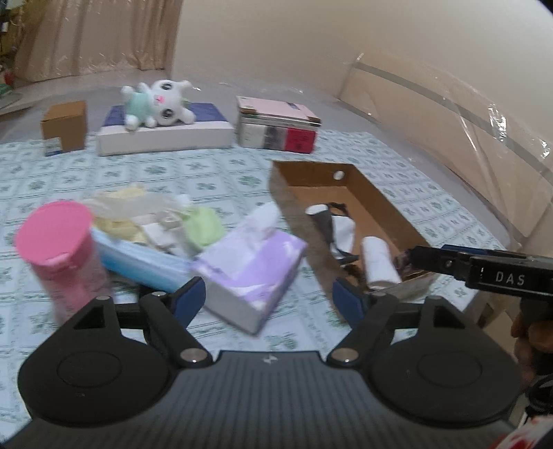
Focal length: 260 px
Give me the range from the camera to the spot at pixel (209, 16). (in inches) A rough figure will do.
The spot at pixel (209, 16) sits about 42 inches away.
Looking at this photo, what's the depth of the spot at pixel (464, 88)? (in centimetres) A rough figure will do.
95 centimetres from the camera.
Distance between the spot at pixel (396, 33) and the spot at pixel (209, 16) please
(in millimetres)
Around 1211 millimetres, point to point.
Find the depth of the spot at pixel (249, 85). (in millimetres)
I'd estimate 1449 millimetres.
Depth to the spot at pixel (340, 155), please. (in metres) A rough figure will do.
The spot at pixel (340, 155) sits about 0.81 metres away.
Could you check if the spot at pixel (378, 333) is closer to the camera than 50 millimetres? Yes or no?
No
